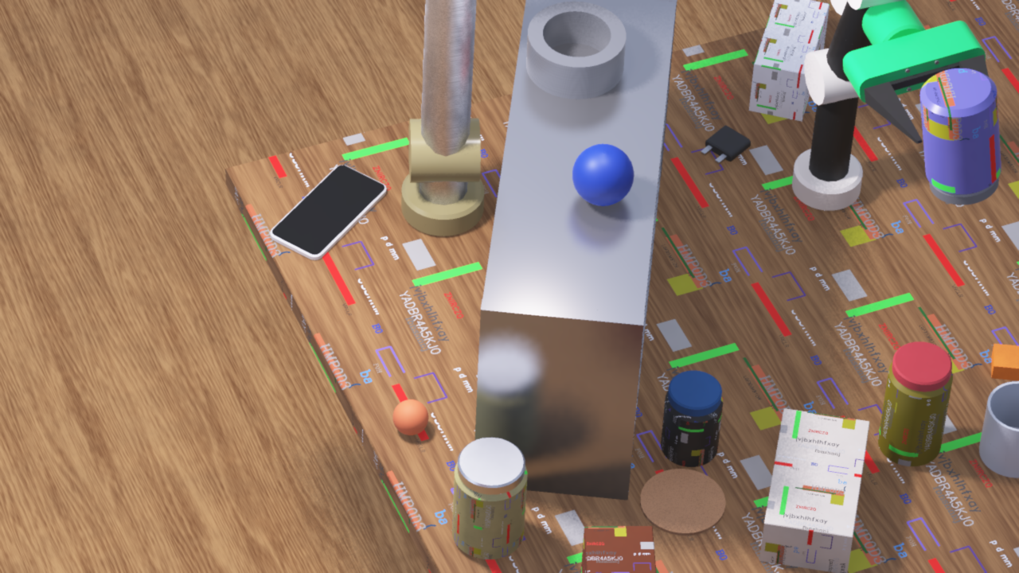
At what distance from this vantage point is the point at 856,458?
165.44 inches

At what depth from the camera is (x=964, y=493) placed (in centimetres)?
425.7

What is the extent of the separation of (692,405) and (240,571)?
116.3cm

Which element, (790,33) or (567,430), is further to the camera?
(790,33)

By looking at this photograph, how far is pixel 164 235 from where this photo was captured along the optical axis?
221.44 inches

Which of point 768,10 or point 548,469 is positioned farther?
point 768,10

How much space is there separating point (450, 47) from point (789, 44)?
54.0 centimetres

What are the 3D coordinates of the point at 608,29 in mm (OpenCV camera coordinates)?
(110, -286, 4288)

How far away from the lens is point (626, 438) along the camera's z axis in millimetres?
4160

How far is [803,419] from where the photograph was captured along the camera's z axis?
13.907 ft

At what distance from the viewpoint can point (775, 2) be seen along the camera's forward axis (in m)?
4.70

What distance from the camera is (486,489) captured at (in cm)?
408.1

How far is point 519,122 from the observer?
13.919ft

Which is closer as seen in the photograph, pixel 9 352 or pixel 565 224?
pixel 565 224

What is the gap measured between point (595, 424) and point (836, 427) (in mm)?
280

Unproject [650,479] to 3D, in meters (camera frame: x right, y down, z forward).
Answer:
(0.155, 0.213, 4.249)

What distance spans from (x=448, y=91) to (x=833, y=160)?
0.49 metres
